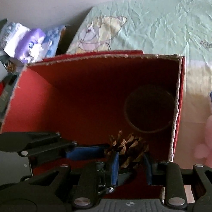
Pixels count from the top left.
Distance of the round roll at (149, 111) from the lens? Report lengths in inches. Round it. Close to 10 in.
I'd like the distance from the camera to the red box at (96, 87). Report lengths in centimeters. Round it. It's about 31 cm away.
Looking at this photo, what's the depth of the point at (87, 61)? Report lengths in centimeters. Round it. The point at (87, 61) sits about 23 cm away.
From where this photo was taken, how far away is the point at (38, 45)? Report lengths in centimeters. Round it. It's about 51 cm away.
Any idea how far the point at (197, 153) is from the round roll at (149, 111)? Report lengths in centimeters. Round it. 10 cm or so.
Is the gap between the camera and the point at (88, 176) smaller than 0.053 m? nope
